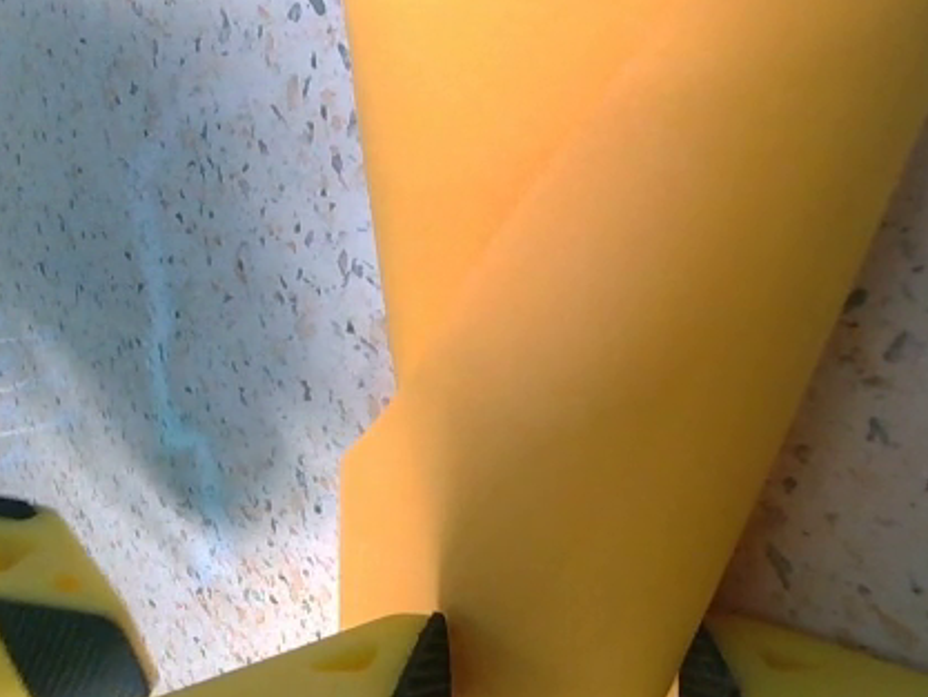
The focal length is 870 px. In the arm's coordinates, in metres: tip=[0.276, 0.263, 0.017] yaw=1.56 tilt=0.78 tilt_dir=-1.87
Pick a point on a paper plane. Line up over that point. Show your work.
Paper plane: at (617, 237)
Where the gripper would land: (565, 657)
Error right in the image ≈ 0.009 m
Error up in the image ≈ 0.047 m
Image right, in the arm's axes = (cos(yaw), sin(yaw)) = (cos(1.56), sin(1.56)) = (0.011, 1.000)
Image up, in the arm's axes = (-sin(yaw), cos(yaw)) = (-1.000, 0.011)
Move = error right · image right + error up · image up = 0.009 · (0.011, 1.000) + 0.047 · (-1.000, 0.011) = (-0.047, 0.010) m
New position = tip + move = (0.276, 0.263) + (-0.047, 0.010) = (0.229, 0.273) m
Length of the move = √((-0.047)² + 0.010²) = 0.048 m
Lined up to begin with (within 0.02 m)? 0.048 ≥ 0.02, so no
